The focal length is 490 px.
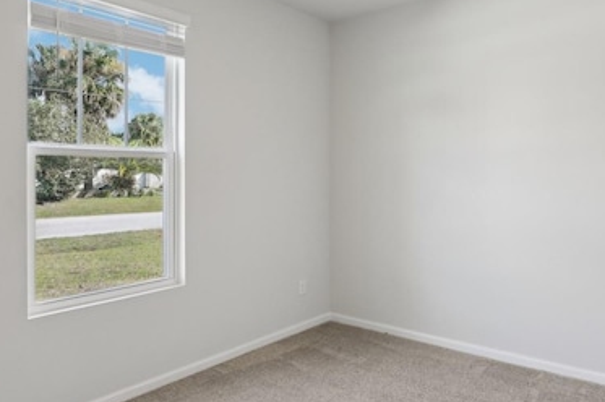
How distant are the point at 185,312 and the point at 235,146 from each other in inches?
45.8

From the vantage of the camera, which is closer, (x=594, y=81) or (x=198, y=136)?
(x=594, y=81)

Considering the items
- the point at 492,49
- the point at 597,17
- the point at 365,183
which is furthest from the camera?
the point at 365,183

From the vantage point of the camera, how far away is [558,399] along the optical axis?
272 centimetres

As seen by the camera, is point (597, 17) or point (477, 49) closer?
point (597, 17)

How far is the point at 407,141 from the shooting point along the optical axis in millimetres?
3834

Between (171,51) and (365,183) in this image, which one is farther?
(365,183)

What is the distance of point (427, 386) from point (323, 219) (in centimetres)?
179

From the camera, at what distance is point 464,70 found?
11.3 feet

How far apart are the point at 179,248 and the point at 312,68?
1876 millimetres

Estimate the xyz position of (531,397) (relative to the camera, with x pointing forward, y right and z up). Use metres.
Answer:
(2.76, 1.34, -1.15)

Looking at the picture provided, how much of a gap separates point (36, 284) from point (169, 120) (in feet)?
3.87

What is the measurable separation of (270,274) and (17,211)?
178 cm

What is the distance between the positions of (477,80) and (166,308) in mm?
2600

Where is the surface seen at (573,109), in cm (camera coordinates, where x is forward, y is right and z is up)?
(290, 174, 59)

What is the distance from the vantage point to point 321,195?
14.3 feet

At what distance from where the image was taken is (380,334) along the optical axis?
4.02 metres

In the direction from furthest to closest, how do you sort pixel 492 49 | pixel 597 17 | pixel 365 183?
1. pixel 365 183
2. pixel 492 49
3. pixel 597 17

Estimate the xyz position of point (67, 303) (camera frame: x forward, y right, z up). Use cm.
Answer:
(292, -123, -54)

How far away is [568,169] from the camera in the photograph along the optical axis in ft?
9.67

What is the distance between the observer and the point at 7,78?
258 centimetres

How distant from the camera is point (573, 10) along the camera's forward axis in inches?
113

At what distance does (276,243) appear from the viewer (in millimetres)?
3967
